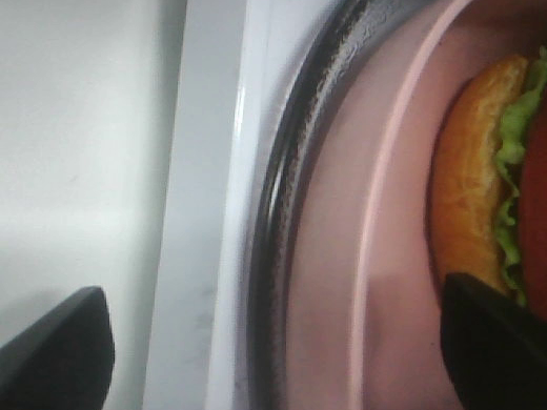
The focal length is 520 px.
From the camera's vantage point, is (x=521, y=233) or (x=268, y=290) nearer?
(x=268, y=290)

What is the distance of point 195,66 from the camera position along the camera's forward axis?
0.402ft

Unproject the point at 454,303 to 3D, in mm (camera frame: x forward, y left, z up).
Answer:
(113, -38, -21)

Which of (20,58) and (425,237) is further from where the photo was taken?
(425,237)

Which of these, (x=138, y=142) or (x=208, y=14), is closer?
(x=208, y=14)

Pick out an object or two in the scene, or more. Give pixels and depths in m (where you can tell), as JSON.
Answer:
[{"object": "dark glass turntable", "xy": [291, 188]}, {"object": "glossy orange-tan burger", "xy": [521, 177], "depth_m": 0.157}, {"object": "round pink plate", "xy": [353, 262], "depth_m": 0.104}]

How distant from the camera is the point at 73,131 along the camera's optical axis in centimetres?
13.4

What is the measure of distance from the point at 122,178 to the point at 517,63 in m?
0.127

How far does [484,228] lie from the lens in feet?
0.524

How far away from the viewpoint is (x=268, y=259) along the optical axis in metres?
0.120

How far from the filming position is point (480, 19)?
166 mm

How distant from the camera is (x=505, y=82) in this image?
16.6 cm

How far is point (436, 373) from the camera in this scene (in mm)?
185

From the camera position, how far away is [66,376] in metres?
0.104

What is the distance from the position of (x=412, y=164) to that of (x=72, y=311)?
0.359 feet

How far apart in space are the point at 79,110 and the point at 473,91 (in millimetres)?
121

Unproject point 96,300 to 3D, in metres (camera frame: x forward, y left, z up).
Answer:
(0.122, 0.041, -0.022)
